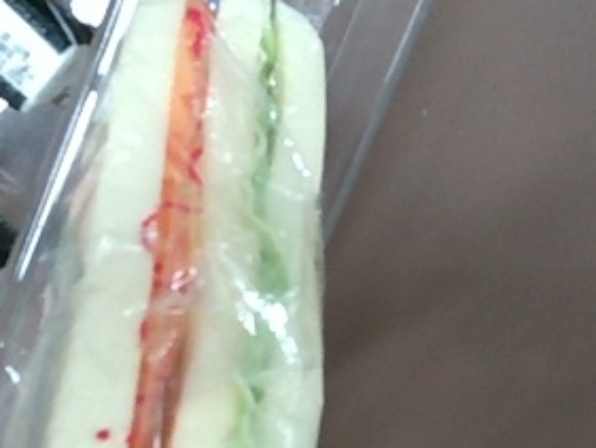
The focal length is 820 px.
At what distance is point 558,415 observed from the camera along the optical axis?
39.1cm

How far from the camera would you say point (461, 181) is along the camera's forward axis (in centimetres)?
37.6

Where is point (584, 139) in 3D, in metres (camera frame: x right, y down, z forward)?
(0.127, -0.038, 0.377)

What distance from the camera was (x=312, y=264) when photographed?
6.51 inches

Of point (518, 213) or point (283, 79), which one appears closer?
point (283, 79)

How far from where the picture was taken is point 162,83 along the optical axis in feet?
0.581

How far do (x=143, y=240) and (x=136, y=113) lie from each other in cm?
3.4

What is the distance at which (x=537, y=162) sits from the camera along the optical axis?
0.377 m

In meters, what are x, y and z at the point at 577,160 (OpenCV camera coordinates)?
(0.124, -0.029, 0.378)

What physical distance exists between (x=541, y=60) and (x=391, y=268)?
0.114 meters

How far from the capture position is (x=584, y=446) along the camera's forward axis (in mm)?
394

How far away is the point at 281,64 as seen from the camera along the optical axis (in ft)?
0.639

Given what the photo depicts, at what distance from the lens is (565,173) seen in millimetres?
378

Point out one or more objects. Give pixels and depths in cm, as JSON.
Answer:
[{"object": "sandwich", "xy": [185, 345], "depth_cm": 14.0}]

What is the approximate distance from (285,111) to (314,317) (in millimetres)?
52

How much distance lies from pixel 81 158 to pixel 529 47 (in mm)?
259

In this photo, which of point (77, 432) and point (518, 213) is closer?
point (77, 432)

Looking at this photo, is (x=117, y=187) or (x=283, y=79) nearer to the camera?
(x=117, y=187)
